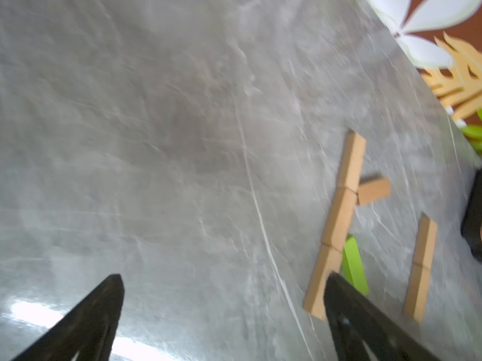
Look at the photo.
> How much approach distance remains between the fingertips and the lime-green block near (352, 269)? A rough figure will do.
0.13 metres or so.
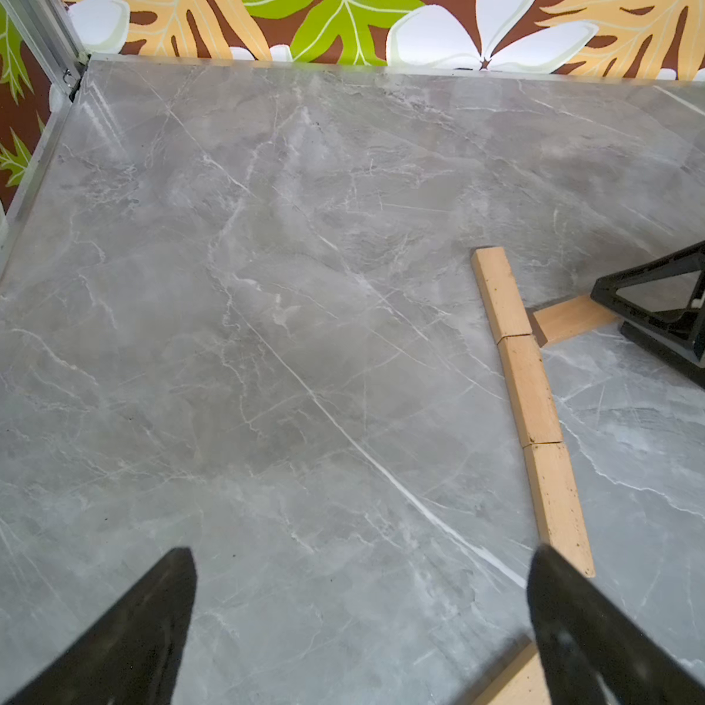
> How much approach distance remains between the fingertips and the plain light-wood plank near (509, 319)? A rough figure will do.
0.22 metres or so.
